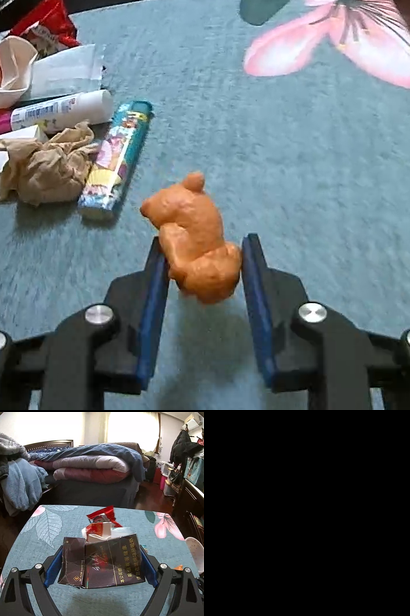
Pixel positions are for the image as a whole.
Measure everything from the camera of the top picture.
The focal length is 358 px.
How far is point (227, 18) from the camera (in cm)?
28.6
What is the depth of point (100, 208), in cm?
17.4
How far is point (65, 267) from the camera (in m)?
0.165
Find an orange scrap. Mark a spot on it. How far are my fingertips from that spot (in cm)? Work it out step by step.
Where the fingertips would meet: pixel (211, 253), depth ~ 12.9 cm
Orange scrap: pixel (198, 241), depth ~ 11.4 cm
Forward = object depth - fingertip depth = 11.4 - 12.9 = -1.5 cm
Right of the fingertips ~ -0.4 cm
Down from the fingertips ~ -0.9 cm
Straight-line distance = sqrt(forward**2 + right**2 + down**2) = sqrt((-1.5)**2 + (-0.4)**2 + (-0.9)**2) = 1.8 cm
